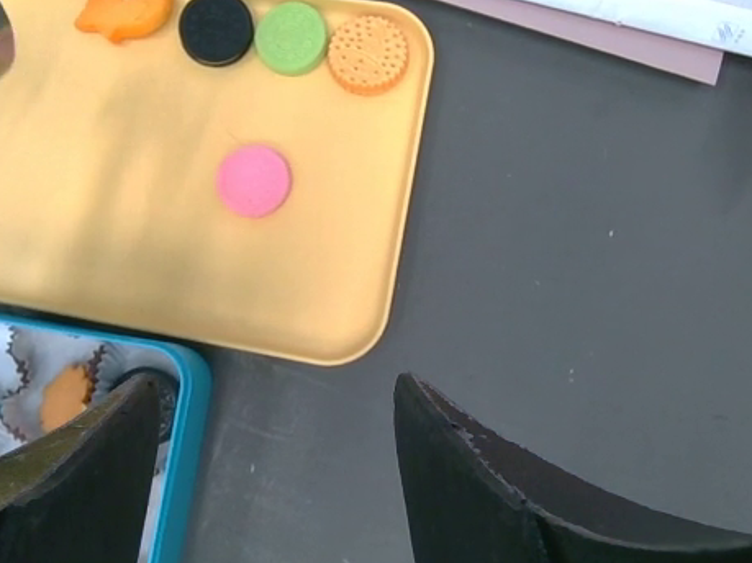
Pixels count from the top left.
[request] If a pointer landed on the orange cookie seen at [369, 43] when it was meant for the black cookie seen at [217, 27], which direction would correct it, right or left? Format: JSON
[reply] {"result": "left"}
[request] If the black cookie seen at [217, 27] swapped spots with whatever lies at the centre of the frame, would the centre item head right or left? Format: JSON
[reply] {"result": "left"}
[request] As the wrist camera sees it, which direction, left or right, takes the gripper away from contact with the orange cookie seen at [369, 43]? Format: JSON
[reply] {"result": "left"}
[request] Scanning the photo from its right edge to its left, does the centre come after or before the pink cookie seen at [253, 182]? Format: JSON
[reply] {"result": "before"}
[request] If the camera wanted to lean toward the tray seen at [59, 197], which way would it lean, right or left? Format: JSON
[reply] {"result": "left"}
